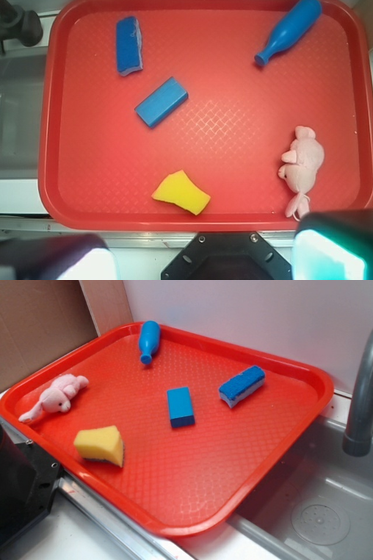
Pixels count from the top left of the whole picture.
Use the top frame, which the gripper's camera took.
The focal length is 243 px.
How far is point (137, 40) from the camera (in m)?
0.290
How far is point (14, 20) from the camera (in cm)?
28.1
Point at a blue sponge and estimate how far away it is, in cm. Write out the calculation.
Location: (128, 46)
Edge pixels: (116, 46), (141, 45)
Apparent size = √((141 − 116)² + (46 − 45)²) = 25 px
True size ≈ 3.1 cm
Distance = focal length × true size ÷ apparent size = 243 × 3.1 ÷ 25 = 30.1 cm
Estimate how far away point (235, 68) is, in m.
0.303
